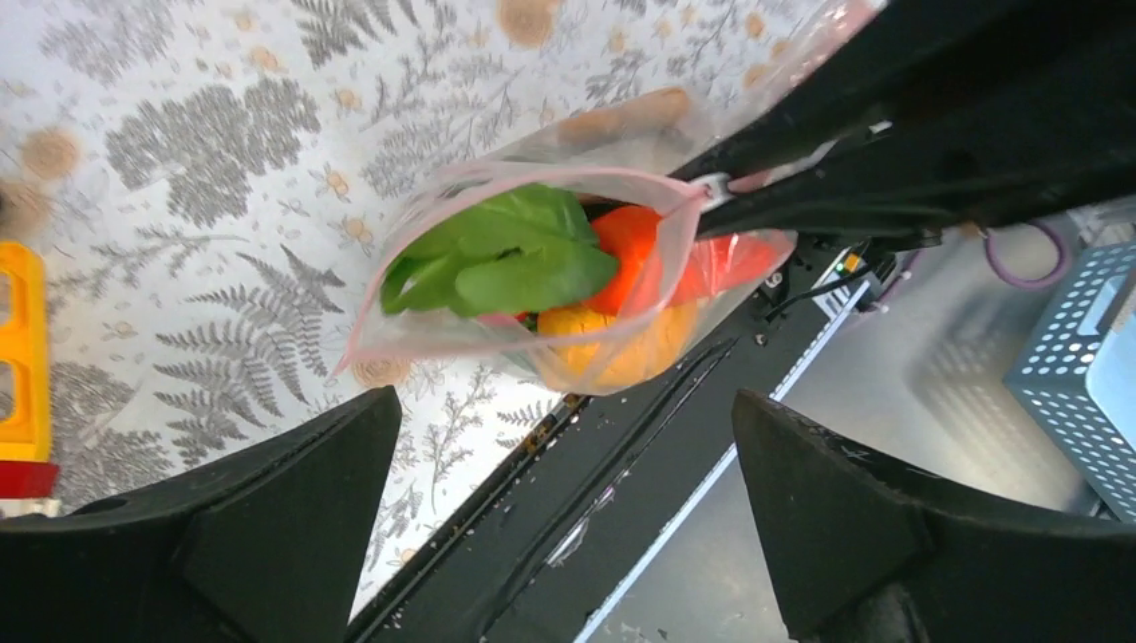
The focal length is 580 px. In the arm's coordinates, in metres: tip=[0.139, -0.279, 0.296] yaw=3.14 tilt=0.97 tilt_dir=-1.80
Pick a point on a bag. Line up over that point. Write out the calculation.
Bag: pixel (632, 288)
Where the gripper would land: (444, 376)
Offset right in the image ≈ 0.031 m
Offset up in the image ≈ 0.033 m
Image right, in the arm's axes = (cos(yaw), sin(yaw)) = (cos(3.14), sin(3.14)) = (-1.000, 0.002)
Image up, in the arm's axes = (-sin(yaw), cos(yaw)) = (-0.002, -1.000)
Move = offset right × image right + offset up × image up = 0.031 × (-1.000, 0.002) + 0.033 × (-0.002, -1.000) = (-0.031, -0.033) m
New position = tip + move = (0.139, -0.279) + (-0.031, -0.033) = (0.108, -0.312) m
Distance to move = √((-0.031)² + (-0.033)²) = 0.045 m
Lined up already (within 0.02 m)? 0.045 ≥ 0.02, so no
